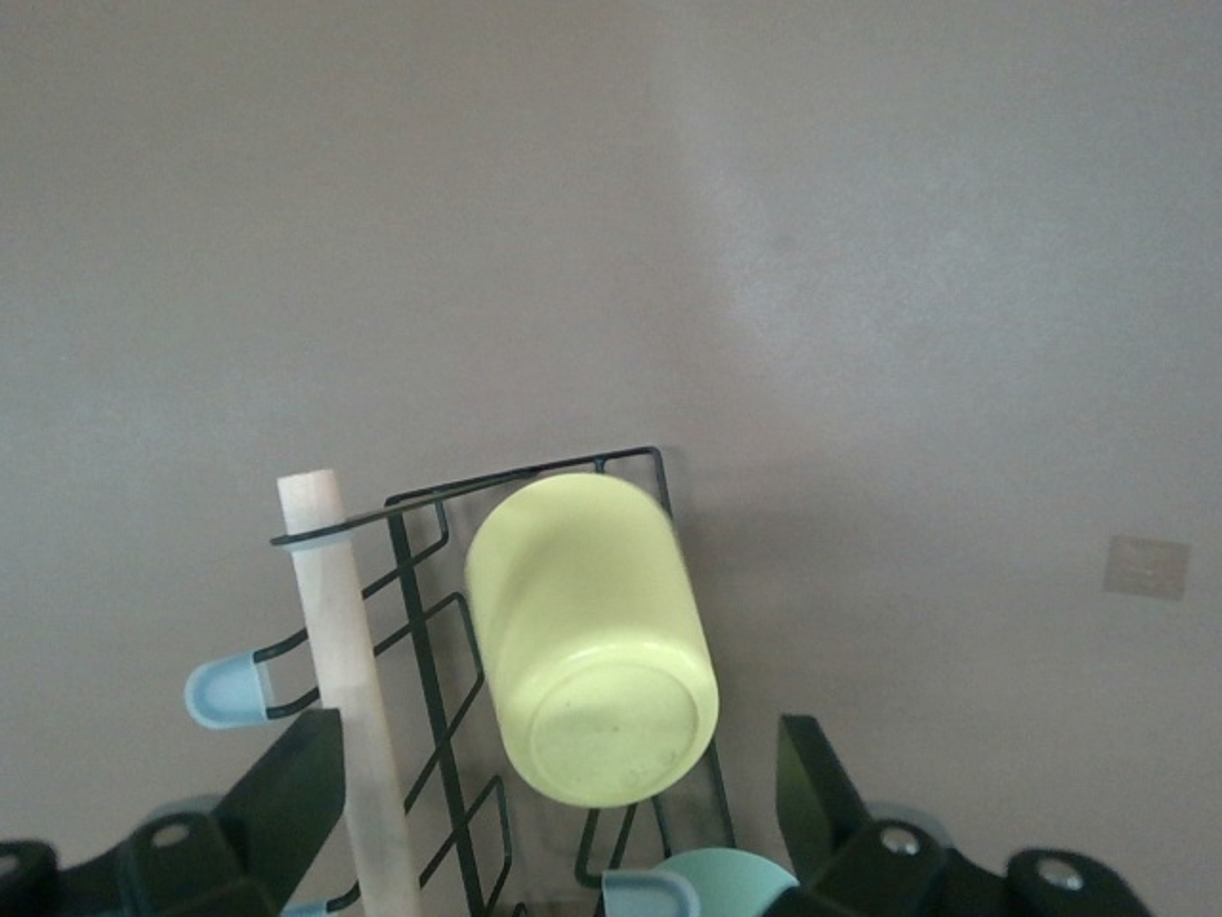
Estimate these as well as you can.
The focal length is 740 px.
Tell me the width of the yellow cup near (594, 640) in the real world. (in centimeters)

about 6.0 centimeters

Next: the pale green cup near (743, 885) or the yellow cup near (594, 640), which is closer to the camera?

the yellow cup

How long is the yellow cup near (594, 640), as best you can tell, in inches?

about 3.8 inches

